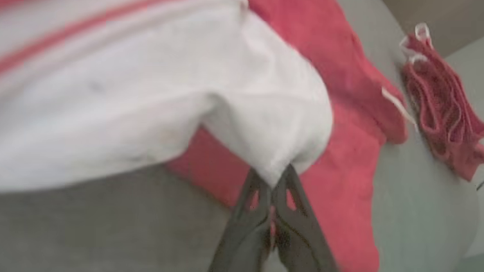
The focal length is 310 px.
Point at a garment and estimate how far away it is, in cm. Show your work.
Pixel: (454, 129)
Edge pixels: (419, 118), (463, 90)
Size in the image = √((463 − 419)² + (118 − 90)²) = 52 px
Real size ≈ 5.3 cm
Distance = focal length × real size / size in the image = 310 × 5.3 / 52 = 31.6 cm
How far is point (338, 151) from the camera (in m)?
0.176
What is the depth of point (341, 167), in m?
0.173
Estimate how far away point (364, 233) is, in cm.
16.6
